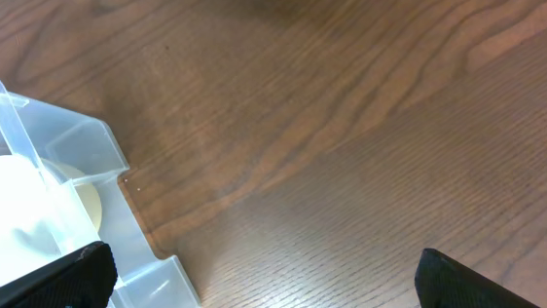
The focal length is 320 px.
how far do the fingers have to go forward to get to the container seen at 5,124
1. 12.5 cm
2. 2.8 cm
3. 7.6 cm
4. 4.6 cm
1. 12.5 cm
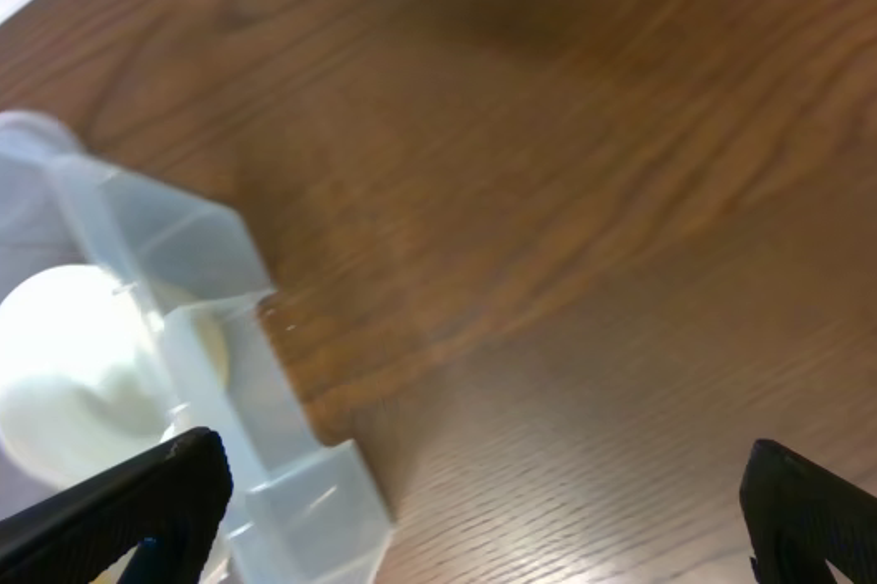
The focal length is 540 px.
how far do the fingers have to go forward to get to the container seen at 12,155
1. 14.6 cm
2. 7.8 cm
1. 14.6 cm
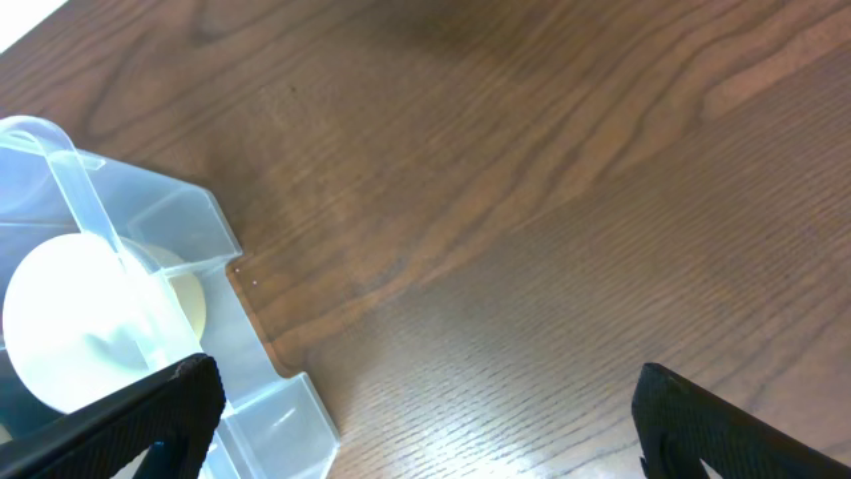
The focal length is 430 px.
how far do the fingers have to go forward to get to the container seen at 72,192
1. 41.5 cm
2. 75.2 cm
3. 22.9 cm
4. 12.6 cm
4. 12.6 cm
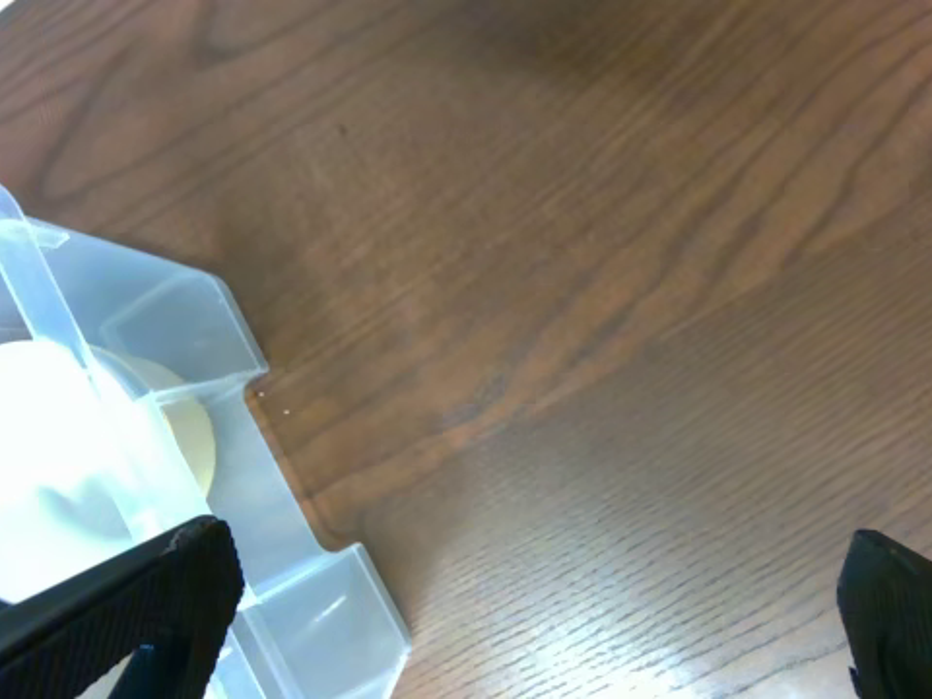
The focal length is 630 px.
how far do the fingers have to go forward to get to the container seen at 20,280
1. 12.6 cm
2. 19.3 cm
1. 12.6 cm
